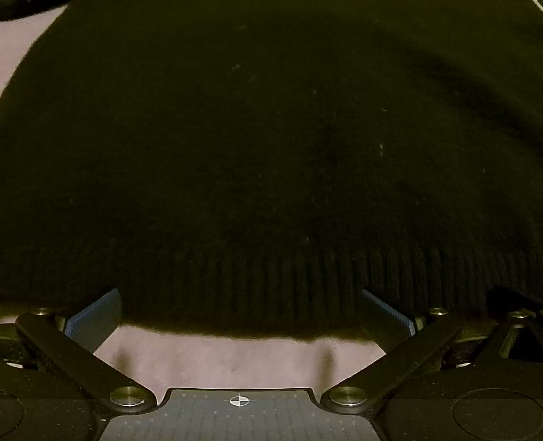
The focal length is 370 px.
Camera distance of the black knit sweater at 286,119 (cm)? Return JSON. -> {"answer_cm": 22.6}
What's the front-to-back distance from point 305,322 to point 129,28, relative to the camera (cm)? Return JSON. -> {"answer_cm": 8.4}
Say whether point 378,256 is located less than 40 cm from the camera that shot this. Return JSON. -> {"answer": true}
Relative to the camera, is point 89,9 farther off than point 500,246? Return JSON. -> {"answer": true}
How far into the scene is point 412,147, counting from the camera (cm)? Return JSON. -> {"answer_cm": 21.5}
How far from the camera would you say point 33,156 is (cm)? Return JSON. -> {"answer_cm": 20.2}
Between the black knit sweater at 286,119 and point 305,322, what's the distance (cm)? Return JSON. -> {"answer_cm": 12.3}
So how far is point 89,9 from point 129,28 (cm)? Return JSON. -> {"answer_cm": 6.7}
